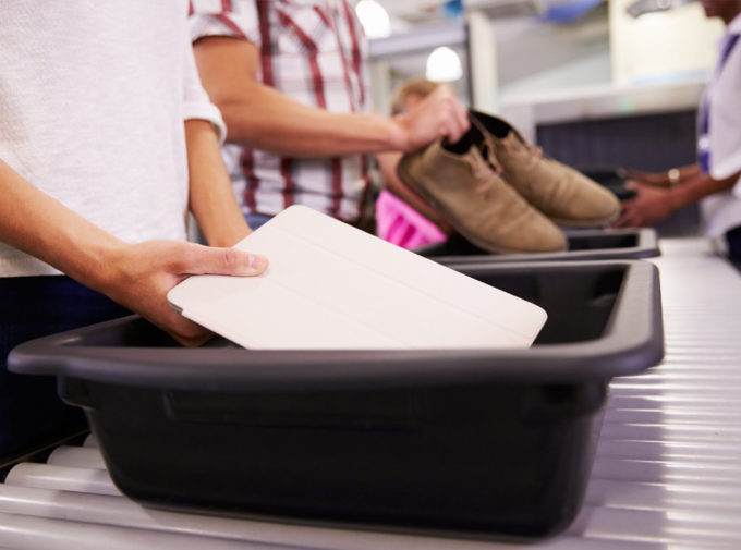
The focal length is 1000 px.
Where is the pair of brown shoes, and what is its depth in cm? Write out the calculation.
Pixel: (505, 188)
Edge pixels: (402, 158), (609, 221)
Span in pixels = sqrt((609 - 402)^2 + (221 - 158)^2) = 216 px
Real span ≈ 27.9 cm
Distance from the camera = focal length * real span / span in pixels = 1000 * 27.9 / 216 = 129.2 cm
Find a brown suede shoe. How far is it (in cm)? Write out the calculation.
Pixel: (477, 198)
Edge pixels: (414, 153), (556, 251)
Span in pixels = sqrt((556 - 414)^2 + (251 - 153)^2) = 173 px
Real span ≈ 21.8 cm
Distance from the camera = focal length * real span / span in pixels = 1000 * 21.8 / 173 = 126.0 cm
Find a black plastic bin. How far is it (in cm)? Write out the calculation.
Pixel: (369, 413)
Edge pixels: (15, 369), (658, 358)
Span in pixels = sqrt((658 - 15)^2 + (369 - 358)^2) = 643 px
Real span ≈ 47.0 cm
Distance from the camera = focal length * real span / span in pixels = 1000 * 47.0 / 643 = 73.1 cm
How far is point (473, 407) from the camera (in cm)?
70.9
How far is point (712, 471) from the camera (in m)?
0.79
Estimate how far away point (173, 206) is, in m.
1.04
